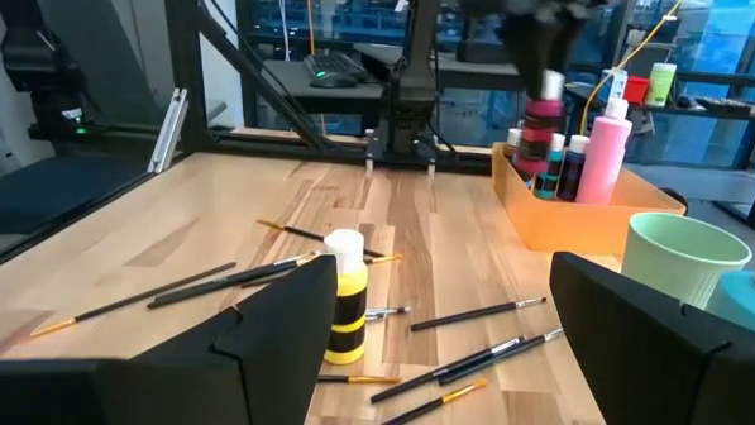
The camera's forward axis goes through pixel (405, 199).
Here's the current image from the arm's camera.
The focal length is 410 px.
Input: If the gripper had to move its fingertip point to the yellow bottle, what x, y, z displacement in cm along the camera axes (x right, y down, z forward) would that be?
Output: (-5.5, 1.1, 16.4)
Input: Estimate the green cup's position minus the fingertip point, component-wise along the camera axes x right, y down, z forward, in cm.
Output: (17.4, 3.1, 18.1)
